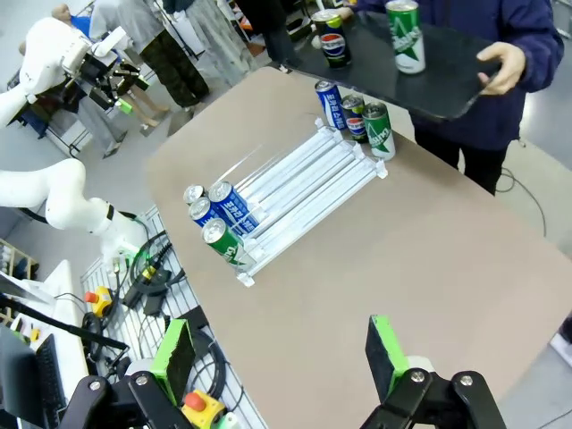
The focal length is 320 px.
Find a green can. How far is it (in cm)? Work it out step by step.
Pixel: (219, 237)
Edges: (219, 253), (237, 235)
Apparent size = sqrt((237 - 219)^2 + (253 - 235)^2) = 25 px
Real size: about 4.6 cm
Distance from the camera = focal length * real size / apparent size = 320 * 4.6 / 25 = 58.9 cm
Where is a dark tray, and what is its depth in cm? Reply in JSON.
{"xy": [441, 93], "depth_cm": 46.9}
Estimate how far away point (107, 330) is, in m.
0.952
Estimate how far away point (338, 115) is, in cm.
74.4
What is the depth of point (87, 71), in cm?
53.9
